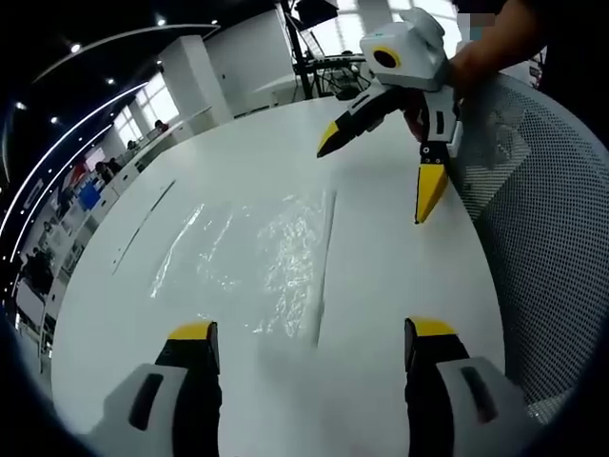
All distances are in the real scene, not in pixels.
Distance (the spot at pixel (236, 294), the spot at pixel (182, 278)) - 9.4 centimeters
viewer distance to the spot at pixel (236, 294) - 18.1 centimeters
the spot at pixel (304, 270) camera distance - 18.2 centimeters
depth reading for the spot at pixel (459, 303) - 12.2 centimeters
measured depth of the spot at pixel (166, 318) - 17.5 centimeters
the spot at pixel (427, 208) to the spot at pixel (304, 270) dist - 12.0 centimeters
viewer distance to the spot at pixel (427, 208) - 14.2 centimeters
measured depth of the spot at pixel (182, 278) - 21.1 centimeters
